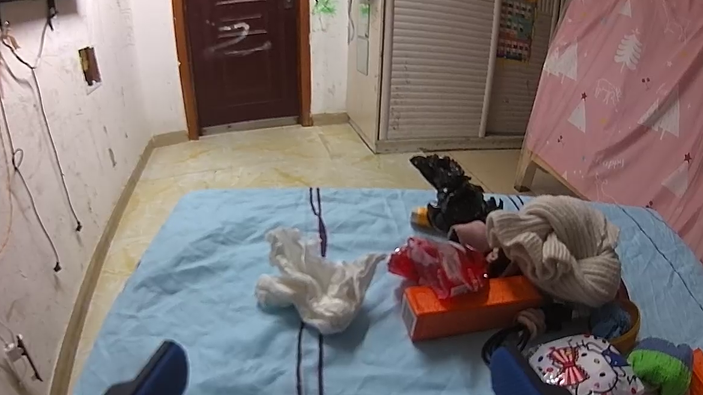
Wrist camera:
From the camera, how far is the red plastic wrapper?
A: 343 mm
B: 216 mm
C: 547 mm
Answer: B: 216 mm
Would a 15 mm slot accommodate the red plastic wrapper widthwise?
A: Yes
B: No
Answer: B: No
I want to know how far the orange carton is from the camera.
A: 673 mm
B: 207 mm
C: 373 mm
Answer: B: 207 mm
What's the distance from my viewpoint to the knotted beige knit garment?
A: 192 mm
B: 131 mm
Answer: A: 192 mm
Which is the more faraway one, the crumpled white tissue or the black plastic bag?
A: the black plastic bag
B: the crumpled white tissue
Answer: A: the black plastic bag
